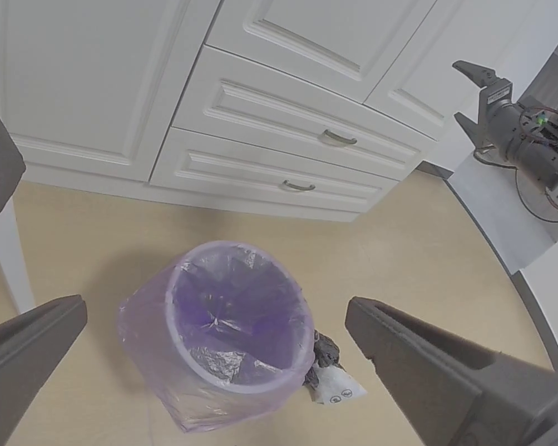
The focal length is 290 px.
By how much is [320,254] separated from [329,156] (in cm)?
34.2

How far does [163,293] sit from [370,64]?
0.578 meters

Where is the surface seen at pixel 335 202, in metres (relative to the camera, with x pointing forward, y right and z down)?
(0.966, 0.188, -0.064)

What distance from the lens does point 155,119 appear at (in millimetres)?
491

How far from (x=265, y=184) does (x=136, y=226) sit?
0.353m

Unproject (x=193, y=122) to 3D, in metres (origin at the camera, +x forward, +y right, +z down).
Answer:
(0.528, -0.166, -0.198)

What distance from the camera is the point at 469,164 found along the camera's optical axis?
2.699 m

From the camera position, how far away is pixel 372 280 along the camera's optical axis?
1.031 m

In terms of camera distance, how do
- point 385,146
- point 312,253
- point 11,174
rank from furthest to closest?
point 312,253 → point 385,146 → point 11,174

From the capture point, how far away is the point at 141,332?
353mm

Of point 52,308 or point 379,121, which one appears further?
point 379,121

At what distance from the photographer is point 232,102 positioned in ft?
1.702

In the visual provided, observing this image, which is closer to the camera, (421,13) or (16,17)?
(16,17)

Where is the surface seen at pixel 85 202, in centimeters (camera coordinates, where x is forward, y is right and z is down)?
(59.0, -45.6, -3.3)

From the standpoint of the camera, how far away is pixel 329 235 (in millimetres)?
1045

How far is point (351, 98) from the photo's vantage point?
606 millimetres

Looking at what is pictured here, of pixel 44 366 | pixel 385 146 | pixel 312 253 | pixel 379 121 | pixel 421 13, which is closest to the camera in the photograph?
pixel 44 366

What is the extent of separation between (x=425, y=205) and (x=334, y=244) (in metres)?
1.042

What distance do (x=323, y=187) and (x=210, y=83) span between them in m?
0.498

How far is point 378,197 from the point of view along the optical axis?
102.7cm

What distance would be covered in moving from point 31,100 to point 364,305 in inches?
22.91

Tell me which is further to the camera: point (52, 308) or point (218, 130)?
point (218, 130)

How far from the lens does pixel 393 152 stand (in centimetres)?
82.8
